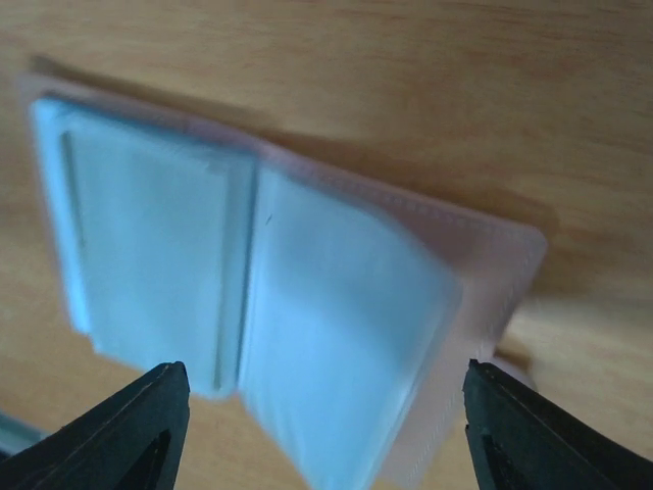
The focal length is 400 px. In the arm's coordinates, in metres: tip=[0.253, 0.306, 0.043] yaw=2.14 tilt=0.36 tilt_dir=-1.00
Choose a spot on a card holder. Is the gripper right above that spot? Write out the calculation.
Card holder: pixel (318, 291)
Going straight down, the gripper lands at: (363, 310)
Offset right in the picture ~ -0.009 m
Offset up in the picture ~ 0.013 m
Picture right, in the arm's axes = (cos(yaw), sin(yaw)) = (cos(2.14), sin(2.14)) = (-0.539, 0.842)
Picture up, in the arm's axes = (-sin(yaw), cos(yaw)) = (-0.842, -0.539)
Move = offset right * picture right + offset up * picture up = -0.009 * (-0.539, 0.842) + 0.013 * (-0.842, -0.539) = (-0.006, -0.015) m
Goal = tip + move = (0.253, 0.306) + (-0.006, -0.015) = (0.247, 0.291) m
Length of the move = sqrt((-0.006)**2 + (-0.015)**2) = 0.016 m
Lined up (within 0.02 m)? 0.016 < 0.02, so yes
